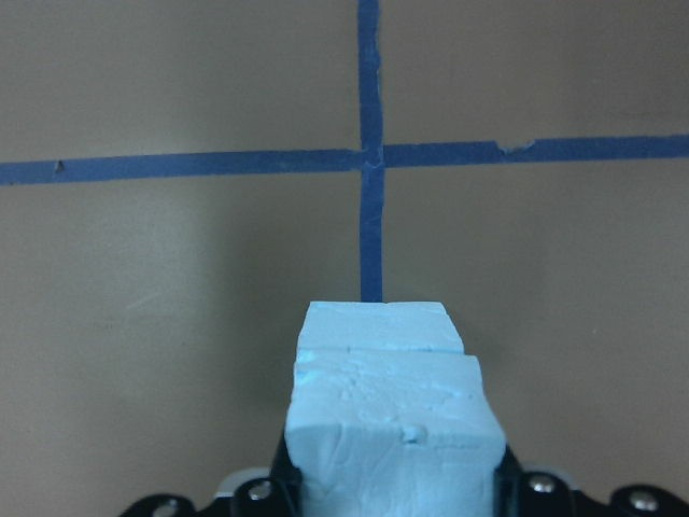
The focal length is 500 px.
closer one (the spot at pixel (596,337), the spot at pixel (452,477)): the spot at pixel (452,477)
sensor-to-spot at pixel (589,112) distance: 21 cm
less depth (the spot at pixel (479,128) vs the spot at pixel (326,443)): the spot at pixel (326,443)
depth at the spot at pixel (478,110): 21 cm
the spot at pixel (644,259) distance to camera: 22 cm
